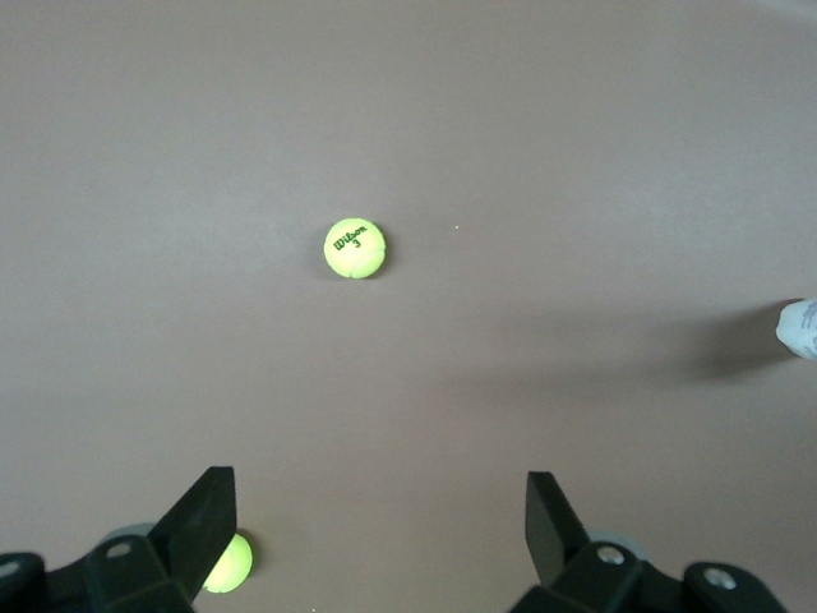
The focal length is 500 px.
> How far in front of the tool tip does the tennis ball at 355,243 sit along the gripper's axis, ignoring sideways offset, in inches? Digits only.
15.3
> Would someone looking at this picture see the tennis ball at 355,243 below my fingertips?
no
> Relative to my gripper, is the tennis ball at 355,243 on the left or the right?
left
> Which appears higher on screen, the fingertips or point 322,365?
point 322,365
